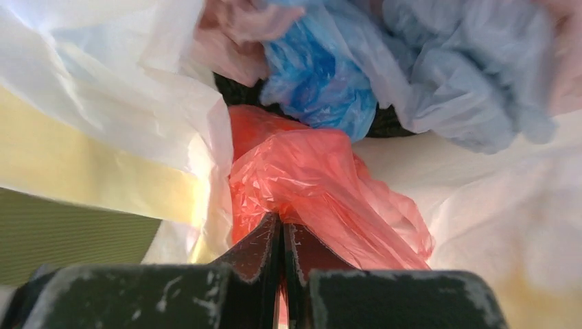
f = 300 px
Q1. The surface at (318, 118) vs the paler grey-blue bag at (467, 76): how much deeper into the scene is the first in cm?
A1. roughly 5.7 centimetres

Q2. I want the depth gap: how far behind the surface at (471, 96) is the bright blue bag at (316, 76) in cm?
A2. roughly 3.3 centimetres

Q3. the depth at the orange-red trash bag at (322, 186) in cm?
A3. roughly 13.6 centimetres

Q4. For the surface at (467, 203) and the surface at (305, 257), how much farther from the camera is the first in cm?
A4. roughly 19.2 centimetres

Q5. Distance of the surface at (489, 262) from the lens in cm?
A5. roughly 26.0 centimetres

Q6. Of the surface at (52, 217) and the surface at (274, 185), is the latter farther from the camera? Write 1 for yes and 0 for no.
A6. 0

